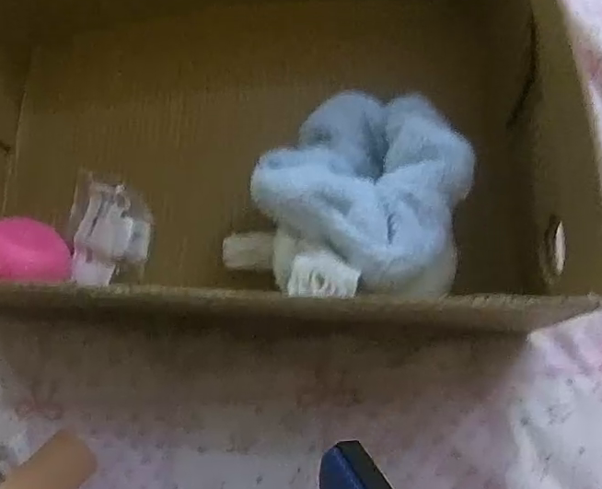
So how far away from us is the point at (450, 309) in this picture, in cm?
About 16.3 cm from the camera.
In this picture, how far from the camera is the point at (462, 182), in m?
It's roughly 0.204 m from the lens.
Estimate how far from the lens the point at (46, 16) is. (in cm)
29.5 cm, roughly.
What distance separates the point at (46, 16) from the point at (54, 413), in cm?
Roughly 23.0 cm.
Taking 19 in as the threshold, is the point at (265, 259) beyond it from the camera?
No
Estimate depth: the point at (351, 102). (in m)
0.240 m from the camera.
